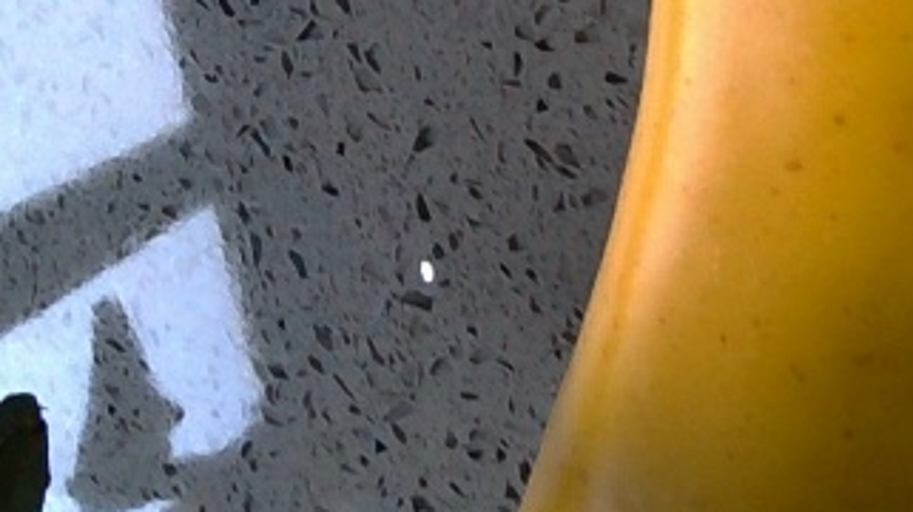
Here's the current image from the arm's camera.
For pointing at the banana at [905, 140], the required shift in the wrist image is up.
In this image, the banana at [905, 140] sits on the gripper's right.
